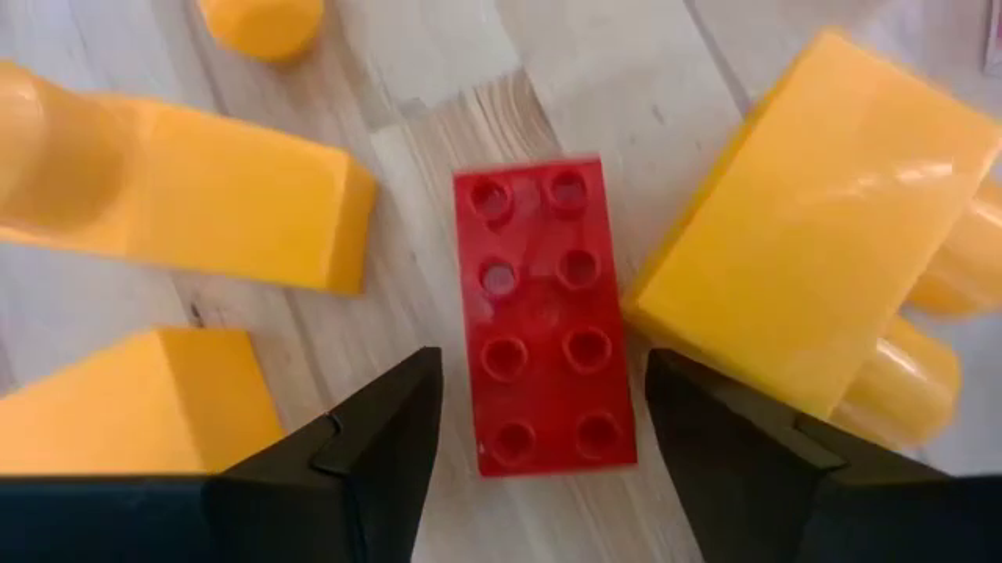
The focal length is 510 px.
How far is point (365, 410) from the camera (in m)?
0.075
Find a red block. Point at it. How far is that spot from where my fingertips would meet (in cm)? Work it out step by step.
Where the fingertips would meet: at (551, 374), depth ≈ 11.0 cm
Red block: at (545, 313), depth ≈ 9.7 cm
Ahead = object depth − fingertip depth = 9.7 − 11.0 = -1.3 cm
Right of the fingertips ≈ -0.2 cm
Down from the fingertips ≈ -1.4 cm
Total distance = √(ahead² + right² + down²) = √((-1.3)² + (-0.2)² + (-1.4)²) = 1.9 cm
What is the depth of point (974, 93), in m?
0.118
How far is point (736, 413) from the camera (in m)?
0.073
